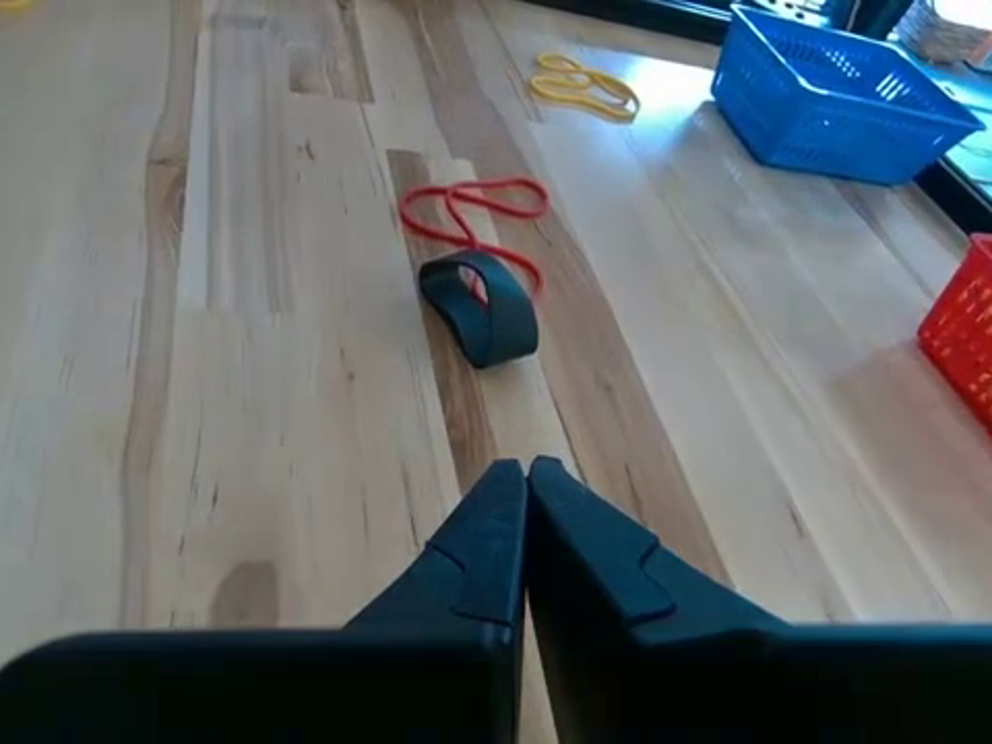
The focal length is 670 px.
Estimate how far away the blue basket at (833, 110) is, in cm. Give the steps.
Real size ~ 16.2 cm
Opposite edges: (715, 75), (961, 138)
Apparent size = sqrt((961 - 715)**2 + (138 - 75)**2) = 254 px
Depth = focal length * real size / apparent size = 670 * 16.2 / 254 = 42.7 cm
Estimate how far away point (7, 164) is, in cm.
24.8
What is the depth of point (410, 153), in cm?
32.9
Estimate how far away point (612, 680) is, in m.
0.062
